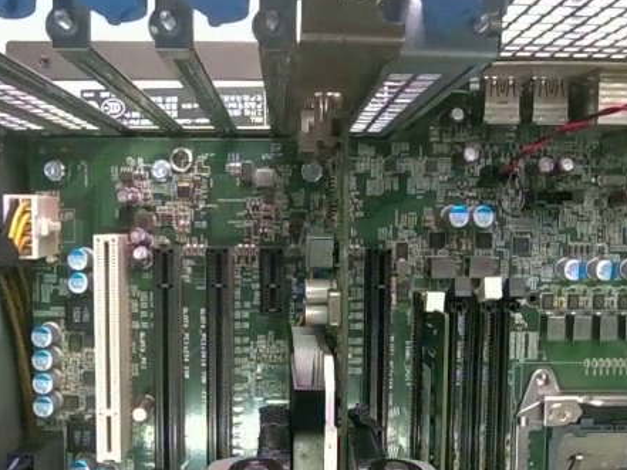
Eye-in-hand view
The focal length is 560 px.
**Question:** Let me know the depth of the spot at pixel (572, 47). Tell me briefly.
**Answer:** About 17.5 cm from the camera.

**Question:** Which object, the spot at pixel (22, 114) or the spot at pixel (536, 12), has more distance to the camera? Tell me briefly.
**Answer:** Farther: the spot at pixel (22, 114)

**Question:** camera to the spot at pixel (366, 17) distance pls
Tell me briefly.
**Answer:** 10.9 cm or so.

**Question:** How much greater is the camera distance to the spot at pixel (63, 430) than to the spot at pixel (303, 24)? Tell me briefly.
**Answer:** Looks like 10.4 cm.

